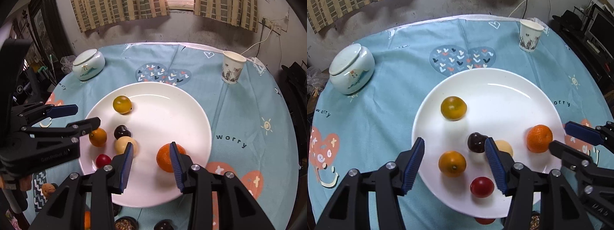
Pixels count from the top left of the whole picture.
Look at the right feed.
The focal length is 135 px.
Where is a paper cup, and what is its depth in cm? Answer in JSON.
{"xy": [530, 35], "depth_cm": 28.6}
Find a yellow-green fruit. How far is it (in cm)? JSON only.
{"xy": [453, 108], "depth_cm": 20.3}
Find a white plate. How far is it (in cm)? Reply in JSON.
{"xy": [498, 89], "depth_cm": 25.0}
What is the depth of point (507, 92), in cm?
24.7
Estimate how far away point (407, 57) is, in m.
0.318
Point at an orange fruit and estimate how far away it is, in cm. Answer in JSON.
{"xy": [452, 164], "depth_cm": 15.5}
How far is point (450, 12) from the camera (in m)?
0.790
